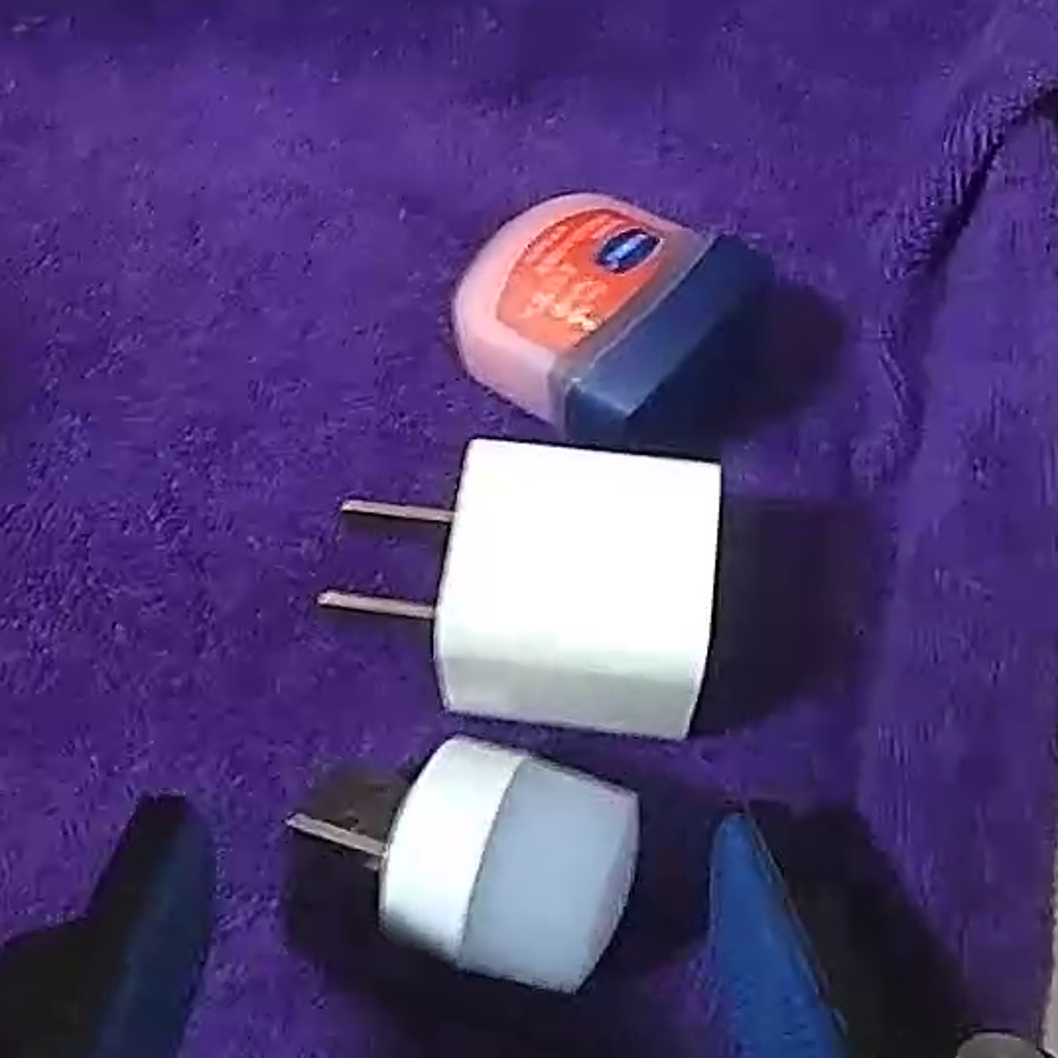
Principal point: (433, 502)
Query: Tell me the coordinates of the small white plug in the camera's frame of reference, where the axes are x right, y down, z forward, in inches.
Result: (0.2, 1.4, 4.5)
